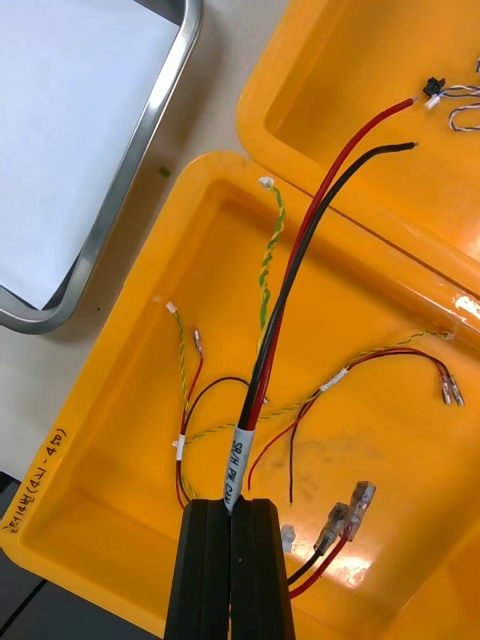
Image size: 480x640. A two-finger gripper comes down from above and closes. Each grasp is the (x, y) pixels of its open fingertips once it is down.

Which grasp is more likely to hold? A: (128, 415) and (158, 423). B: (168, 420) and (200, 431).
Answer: B

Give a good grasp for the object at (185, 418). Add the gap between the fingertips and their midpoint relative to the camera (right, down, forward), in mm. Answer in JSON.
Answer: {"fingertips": [[166, 429], [200, 438]], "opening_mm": 28, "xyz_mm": [-38, 90, 310]}

